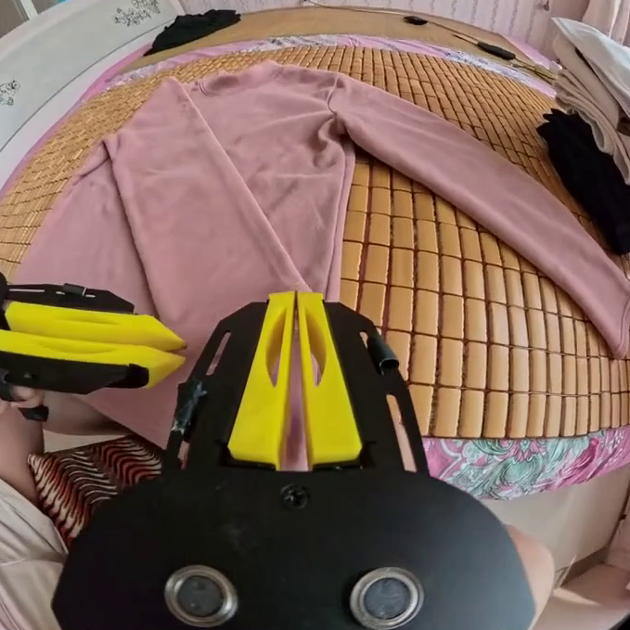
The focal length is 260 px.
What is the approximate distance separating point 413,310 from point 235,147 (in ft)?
1.119

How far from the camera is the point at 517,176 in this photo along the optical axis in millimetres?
292

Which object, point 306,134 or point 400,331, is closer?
point 400,331

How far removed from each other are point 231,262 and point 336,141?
22.9 centimetres

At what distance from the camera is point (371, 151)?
0.979ft

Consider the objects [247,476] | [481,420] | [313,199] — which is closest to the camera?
[247,476]

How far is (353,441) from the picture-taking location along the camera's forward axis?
0.064m

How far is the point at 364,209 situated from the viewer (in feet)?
0.930

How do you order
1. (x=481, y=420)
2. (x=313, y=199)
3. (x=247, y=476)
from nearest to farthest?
(x=247, y=476), (x=481, y=420), (x=313, y=199)

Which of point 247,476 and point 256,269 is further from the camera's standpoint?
point 256,269

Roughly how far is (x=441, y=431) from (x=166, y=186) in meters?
0.447

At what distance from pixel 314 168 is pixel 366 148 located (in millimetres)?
78

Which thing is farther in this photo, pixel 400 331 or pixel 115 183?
pixel 115 183

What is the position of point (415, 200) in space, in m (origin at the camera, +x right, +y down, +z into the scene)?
(0.123, -0.135, 0.285)

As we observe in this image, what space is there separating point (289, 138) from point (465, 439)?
16.91 inches

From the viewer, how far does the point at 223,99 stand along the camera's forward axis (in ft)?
1.286

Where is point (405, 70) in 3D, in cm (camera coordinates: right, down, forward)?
(23.4, -57.9, 43.7)

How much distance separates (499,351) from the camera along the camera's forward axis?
22.2cm

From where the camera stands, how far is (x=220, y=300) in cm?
24.2

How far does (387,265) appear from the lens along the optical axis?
25.8cm

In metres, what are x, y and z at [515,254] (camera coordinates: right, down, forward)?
(0.241, -0.066, 0.255)

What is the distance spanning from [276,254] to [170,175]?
0.240m

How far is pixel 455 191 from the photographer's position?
0.270 m
